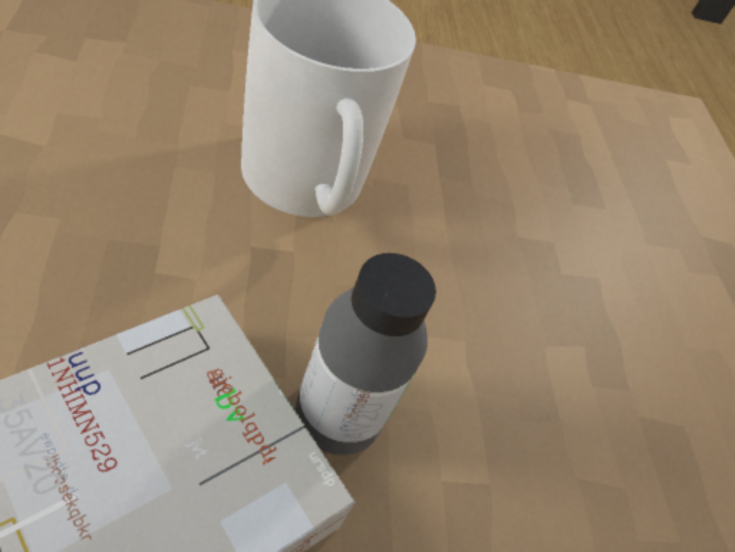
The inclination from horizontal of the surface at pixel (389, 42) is 89°.
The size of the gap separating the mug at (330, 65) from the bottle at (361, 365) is 8 centimeters.
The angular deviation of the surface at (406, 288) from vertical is 90°.
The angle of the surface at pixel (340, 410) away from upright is 0°.
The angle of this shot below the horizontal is 49°.
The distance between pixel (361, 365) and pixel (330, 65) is 15 centimeters.
